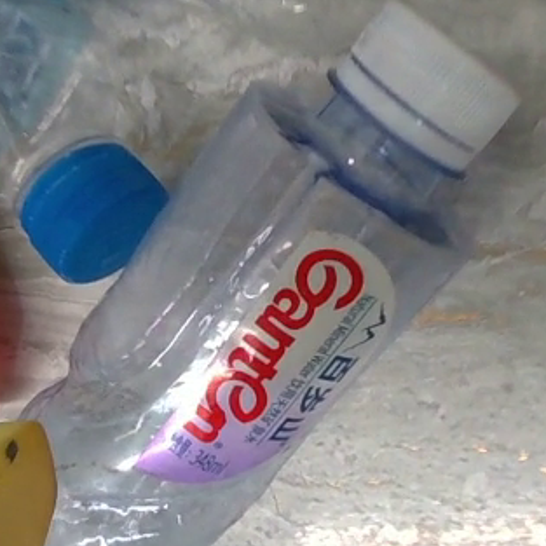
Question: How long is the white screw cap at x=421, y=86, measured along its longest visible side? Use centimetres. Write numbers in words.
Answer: Three centimetres.

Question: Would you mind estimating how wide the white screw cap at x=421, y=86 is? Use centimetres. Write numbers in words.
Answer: Two centimetres.

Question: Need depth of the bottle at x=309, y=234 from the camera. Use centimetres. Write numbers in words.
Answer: Eleven centimetres.

